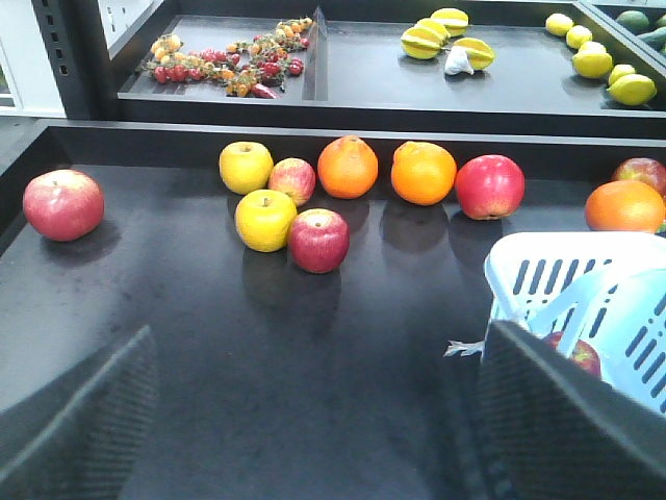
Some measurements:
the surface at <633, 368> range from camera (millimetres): 518
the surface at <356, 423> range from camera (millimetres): 483
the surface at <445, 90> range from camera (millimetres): 1104
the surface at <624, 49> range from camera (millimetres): 1157
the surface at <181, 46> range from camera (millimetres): 1238
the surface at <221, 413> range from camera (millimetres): 486
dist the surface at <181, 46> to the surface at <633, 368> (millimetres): 1128
